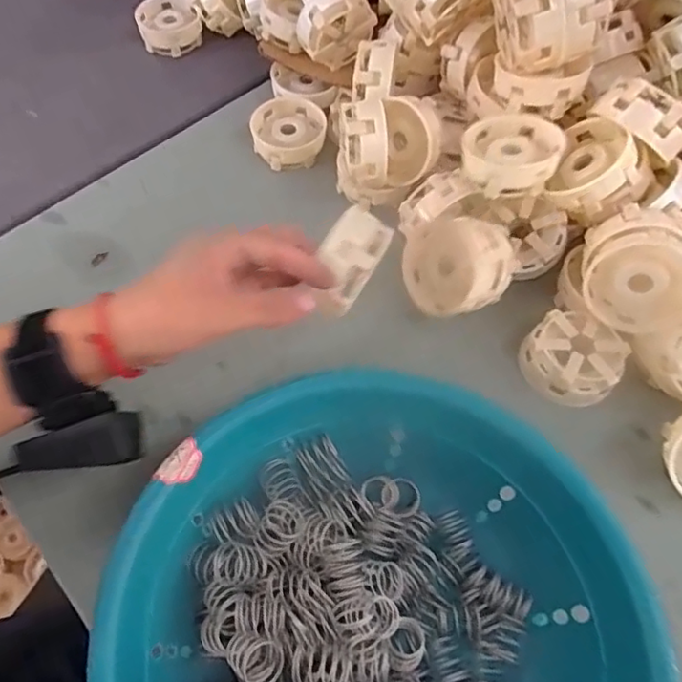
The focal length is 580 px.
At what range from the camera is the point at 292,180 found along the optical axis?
53.5 centimetres

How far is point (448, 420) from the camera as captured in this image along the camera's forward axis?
339mm

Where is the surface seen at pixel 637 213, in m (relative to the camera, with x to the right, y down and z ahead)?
(0.199, -0.086, 0.416)

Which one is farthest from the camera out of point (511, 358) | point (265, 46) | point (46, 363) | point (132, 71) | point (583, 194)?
point (132, 71)

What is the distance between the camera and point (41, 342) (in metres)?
0.293

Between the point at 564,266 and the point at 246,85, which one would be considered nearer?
the point at 564,266

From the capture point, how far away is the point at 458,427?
33.7 centimetres

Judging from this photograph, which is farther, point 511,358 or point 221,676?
point 511,358

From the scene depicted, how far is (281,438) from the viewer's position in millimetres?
345

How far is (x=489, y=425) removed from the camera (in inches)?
12.89

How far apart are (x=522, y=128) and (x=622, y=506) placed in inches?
10.86

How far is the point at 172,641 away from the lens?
12.15 inches

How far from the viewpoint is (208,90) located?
0.562 metres

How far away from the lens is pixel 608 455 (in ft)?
1.372

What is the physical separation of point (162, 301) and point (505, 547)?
0.250 metres

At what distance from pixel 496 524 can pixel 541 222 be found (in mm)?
225

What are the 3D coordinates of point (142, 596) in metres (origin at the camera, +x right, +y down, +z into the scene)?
(-0.102, 0.131, 0.287)

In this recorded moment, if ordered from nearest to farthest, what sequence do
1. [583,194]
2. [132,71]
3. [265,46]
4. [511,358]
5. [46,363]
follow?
[46,363], [583,194], [511,358], [265,46], [132,71]

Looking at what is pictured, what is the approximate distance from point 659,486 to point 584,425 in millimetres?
59

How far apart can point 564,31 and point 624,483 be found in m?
0.306

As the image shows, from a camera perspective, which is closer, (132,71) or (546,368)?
(546,368)

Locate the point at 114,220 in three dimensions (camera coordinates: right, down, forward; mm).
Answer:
(-201, -107, 495)

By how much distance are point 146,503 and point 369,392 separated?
0.448 ft
